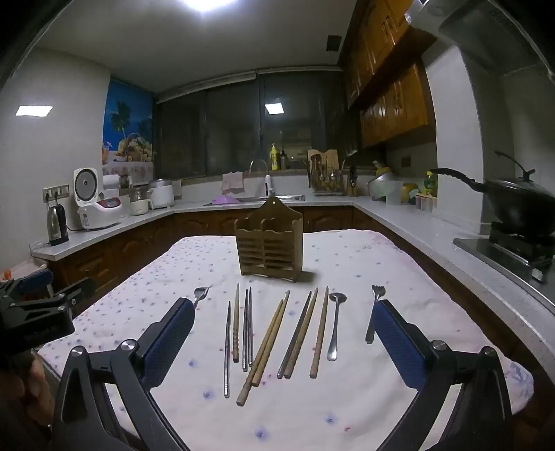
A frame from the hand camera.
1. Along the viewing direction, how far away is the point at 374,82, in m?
1.084 m
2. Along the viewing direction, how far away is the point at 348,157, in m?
1.965 m
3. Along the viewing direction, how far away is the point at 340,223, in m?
1.492 m
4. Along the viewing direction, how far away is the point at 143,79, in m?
1.460 m
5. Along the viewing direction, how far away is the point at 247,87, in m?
1.918 m
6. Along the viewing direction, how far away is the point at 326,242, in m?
0.722 m
